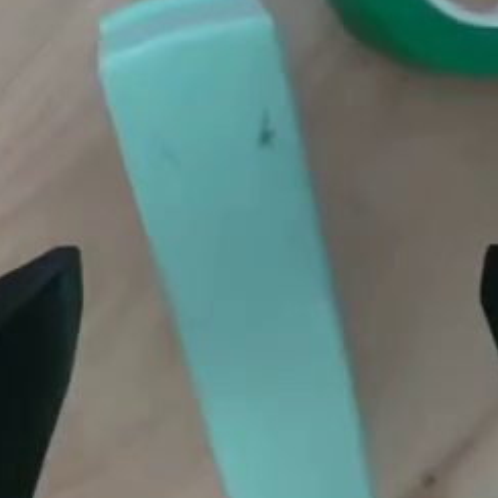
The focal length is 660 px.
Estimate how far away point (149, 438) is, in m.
0.159
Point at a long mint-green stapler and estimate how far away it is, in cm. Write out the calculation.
Location: (224, 249)
Opposite edges: (160, 278), (322, 240)
Size in the image = sqrt((322 - 160)**2 + (278 - 240)**2) = 166 px
Physical size ~ 2.6 cm
Distance from the camera = focal length * physical size / size in the image = 660 * 2.6 / 166 = 10.3 cm
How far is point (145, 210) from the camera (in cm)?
9.8
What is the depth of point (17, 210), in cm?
14.9
